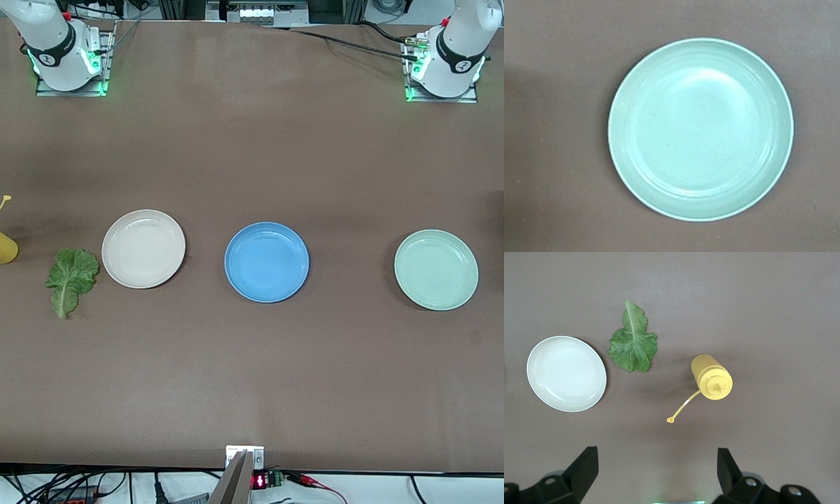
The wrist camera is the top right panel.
**Question:** Width across the mint-green plate at pixel <700, 129>, please.
**Answer:** It's about 199 mm across.

**Question:** Let me know the depth of the mint-green plate at pixel <700, 129>.
**Answer:** I'd estimate 553 mm.

